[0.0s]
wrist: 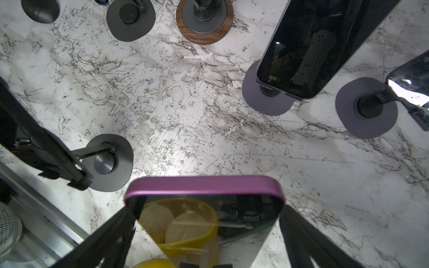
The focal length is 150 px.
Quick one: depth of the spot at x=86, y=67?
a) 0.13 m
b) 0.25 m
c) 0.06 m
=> b)
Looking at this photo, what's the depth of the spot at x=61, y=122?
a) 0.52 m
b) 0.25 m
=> b)
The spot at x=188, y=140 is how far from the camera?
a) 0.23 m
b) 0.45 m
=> a)
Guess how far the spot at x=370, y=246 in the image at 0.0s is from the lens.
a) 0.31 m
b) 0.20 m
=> b)
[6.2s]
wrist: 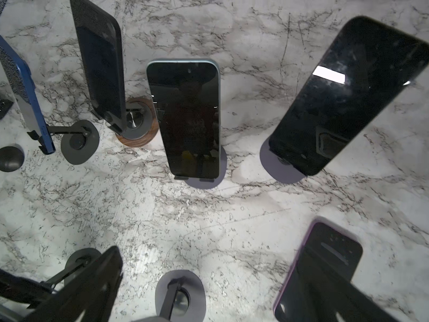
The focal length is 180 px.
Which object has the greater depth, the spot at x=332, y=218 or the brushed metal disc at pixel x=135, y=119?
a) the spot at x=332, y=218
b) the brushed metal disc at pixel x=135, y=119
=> b)
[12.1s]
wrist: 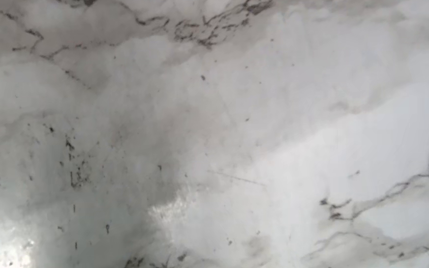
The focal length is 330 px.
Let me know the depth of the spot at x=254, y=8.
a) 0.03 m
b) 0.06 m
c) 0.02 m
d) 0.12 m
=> d)
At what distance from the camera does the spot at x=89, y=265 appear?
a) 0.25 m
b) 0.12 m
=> b)
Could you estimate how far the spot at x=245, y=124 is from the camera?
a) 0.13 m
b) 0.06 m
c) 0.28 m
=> a)
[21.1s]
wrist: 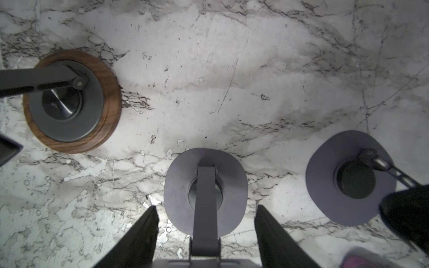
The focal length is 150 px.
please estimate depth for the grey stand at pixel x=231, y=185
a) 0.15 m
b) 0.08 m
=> a)
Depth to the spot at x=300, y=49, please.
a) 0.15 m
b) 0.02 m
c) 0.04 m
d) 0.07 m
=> a)
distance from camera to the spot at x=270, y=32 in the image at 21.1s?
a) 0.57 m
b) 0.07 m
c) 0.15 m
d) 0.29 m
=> c)
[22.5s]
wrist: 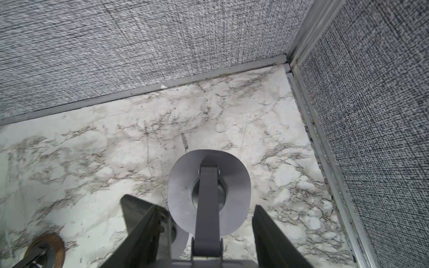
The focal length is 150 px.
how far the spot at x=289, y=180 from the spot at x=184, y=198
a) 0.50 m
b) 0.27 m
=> b)
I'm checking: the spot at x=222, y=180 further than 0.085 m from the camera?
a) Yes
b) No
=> a)
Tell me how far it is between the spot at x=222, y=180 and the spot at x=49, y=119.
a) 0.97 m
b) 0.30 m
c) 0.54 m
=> c)
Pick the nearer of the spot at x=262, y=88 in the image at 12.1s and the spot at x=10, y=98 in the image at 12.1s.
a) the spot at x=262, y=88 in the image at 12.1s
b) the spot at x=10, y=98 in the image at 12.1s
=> b)
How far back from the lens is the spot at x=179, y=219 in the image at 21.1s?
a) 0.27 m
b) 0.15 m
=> b)
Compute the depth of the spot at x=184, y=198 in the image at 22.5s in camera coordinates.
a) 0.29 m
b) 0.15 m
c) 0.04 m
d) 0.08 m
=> b)
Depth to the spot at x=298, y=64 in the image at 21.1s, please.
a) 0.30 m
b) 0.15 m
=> b)
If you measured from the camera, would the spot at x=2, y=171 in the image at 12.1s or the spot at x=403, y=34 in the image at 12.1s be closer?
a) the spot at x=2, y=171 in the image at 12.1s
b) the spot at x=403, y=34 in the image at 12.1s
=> a)
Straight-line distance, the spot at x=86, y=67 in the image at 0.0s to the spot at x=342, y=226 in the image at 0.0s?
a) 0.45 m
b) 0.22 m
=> a)
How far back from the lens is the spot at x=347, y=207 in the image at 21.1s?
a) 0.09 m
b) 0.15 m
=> b)
